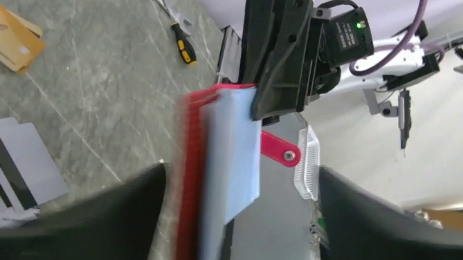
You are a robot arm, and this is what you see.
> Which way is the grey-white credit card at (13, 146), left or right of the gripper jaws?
Left.
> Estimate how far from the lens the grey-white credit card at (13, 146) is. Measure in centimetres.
29.7 centimeters.
